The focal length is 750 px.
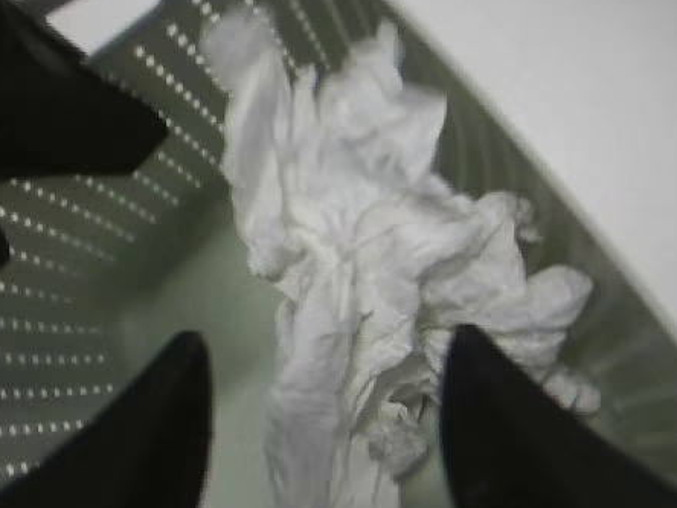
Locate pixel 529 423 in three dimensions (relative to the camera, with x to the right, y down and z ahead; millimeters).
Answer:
(23, 20, 89)

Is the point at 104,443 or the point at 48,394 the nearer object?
the point at 104,443

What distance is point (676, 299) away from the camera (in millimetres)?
265

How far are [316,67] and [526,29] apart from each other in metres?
0.102

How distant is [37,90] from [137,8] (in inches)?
7.02

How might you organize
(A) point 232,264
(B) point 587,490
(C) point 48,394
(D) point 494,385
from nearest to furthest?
(B) point 587,490, (D) point 494,385, (C) point 48,394, (A) point 232,264

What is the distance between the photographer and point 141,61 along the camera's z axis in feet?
0.736

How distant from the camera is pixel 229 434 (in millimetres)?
261

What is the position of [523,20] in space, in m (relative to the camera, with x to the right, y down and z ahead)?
(0.075, -0.094, 0.302)

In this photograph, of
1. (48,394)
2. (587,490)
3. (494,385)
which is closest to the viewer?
(587,490)

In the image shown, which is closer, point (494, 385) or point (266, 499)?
point (494, 385)

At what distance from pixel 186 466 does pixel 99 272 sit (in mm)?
180

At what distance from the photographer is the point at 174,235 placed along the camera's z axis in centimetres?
27.9

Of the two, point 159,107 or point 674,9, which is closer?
point 159,107

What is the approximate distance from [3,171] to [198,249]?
88 millimetres

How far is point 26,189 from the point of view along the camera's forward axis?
0.227 m

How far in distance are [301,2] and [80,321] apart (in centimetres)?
13.2

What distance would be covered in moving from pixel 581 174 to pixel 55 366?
19.8cm

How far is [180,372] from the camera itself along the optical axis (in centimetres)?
10.1

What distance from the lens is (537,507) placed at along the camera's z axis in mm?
77

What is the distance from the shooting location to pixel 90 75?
207mm

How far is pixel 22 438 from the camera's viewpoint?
21.7 cm

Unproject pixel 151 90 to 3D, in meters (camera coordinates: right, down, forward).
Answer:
(-0.058, -0.051, 0.233)
